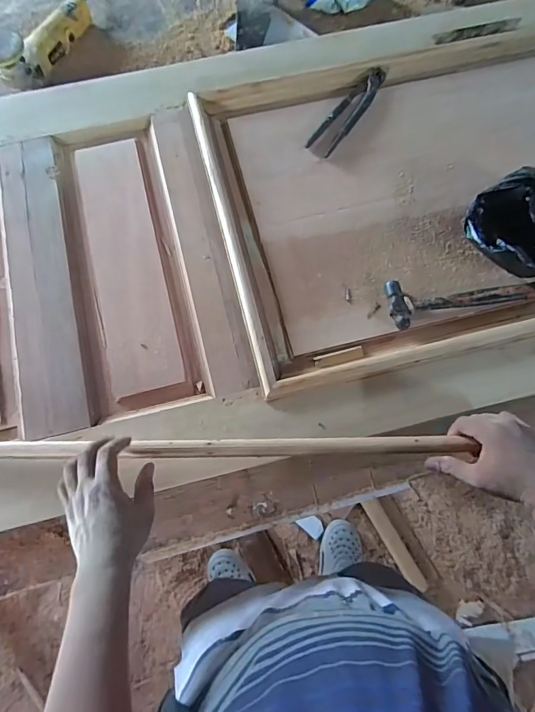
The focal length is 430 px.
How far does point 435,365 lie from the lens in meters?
0.645

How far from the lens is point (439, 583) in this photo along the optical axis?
1.388 metres

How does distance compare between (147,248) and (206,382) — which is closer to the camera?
(206,382)

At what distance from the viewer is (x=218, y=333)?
2.179 ft

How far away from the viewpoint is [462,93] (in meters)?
0.860

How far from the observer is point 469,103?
0.849 metres

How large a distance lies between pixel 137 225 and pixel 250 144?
258 mm

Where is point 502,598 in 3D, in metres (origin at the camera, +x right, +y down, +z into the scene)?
(0.739, 0.765, 1.367)

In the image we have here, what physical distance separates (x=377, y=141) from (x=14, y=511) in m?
0.852

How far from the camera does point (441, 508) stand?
144.9 cm

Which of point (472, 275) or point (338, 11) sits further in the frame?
point (338, 11)

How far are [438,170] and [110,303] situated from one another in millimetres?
624

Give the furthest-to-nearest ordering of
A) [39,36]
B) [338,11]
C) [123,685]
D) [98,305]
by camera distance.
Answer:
[338,11] > [39,36] > [98,305] > [123,685]

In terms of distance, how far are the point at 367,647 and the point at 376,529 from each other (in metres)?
1.142

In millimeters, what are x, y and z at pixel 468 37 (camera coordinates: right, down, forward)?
(398, -631, 846)

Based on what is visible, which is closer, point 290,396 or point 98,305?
point 290,396

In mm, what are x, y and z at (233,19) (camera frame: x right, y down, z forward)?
(-81, -794, 996)

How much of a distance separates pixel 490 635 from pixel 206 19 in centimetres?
189.3

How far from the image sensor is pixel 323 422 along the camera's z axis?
2.049 ft

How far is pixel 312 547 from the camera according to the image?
4.618ft

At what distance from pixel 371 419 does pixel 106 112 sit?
2.474ft

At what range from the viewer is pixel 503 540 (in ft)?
4.647

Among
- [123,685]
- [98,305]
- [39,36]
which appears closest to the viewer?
[123,685]
